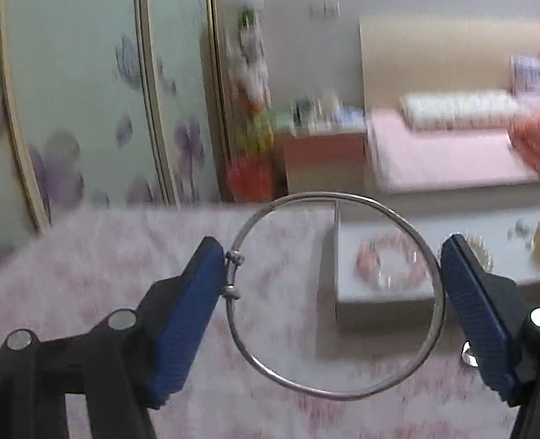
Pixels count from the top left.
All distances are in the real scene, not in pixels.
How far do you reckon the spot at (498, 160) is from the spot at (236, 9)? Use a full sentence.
A straight line from the spot at (498, 160) to the spot at (236, 9) would be 5.4 feet long.
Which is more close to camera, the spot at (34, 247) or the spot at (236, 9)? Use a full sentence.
The spot at (34, 247) and the spot at (236, 9) differ in depth, and the closer of them is the spot at (34, 247).
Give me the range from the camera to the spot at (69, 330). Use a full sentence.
The photo places the spot at (69, 330) at a depth of 1.1 feet.
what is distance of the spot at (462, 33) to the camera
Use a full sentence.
The spot at (462, 33) is at a depth of 6.0 feet.
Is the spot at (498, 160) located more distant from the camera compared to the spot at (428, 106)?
no
